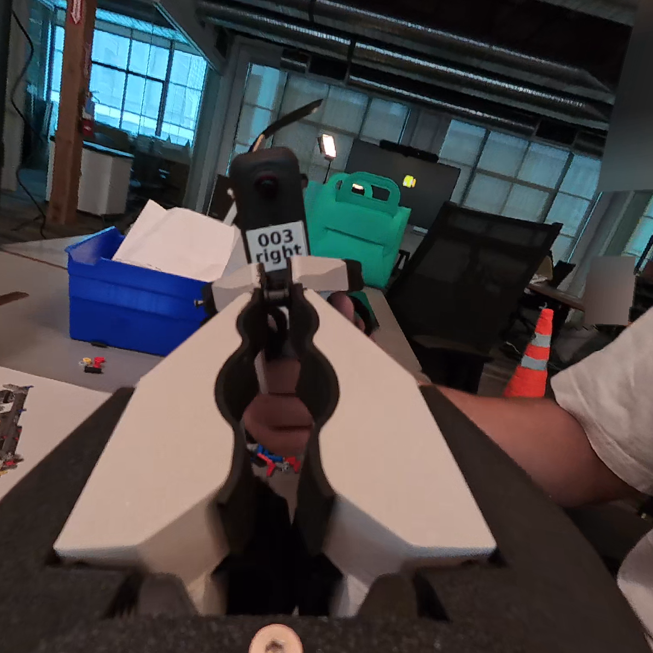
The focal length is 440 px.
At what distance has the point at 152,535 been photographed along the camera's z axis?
6.2 cm

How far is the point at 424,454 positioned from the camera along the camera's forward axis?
0.267ft

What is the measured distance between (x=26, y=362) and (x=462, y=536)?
1.494 ft

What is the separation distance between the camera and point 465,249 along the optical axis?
143.4cm

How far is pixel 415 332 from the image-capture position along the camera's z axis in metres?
1.408

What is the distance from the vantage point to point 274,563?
229mm

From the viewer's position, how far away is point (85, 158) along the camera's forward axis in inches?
179.48

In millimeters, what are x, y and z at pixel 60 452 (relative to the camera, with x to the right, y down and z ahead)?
(-49, 23, 74)

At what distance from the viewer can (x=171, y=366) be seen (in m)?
0.099

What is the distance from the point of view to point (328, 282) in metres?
0.181

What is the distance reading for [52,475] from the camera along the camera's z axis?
7.0 centimetres

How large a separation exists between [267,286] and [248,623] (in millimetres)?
109

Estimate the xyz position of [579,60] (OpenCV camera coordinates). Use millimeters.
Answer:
(2472, -2630, 4844)

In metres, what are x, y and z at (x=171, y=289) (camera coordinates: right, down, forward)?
(-0.173, -0.038, 0.468)
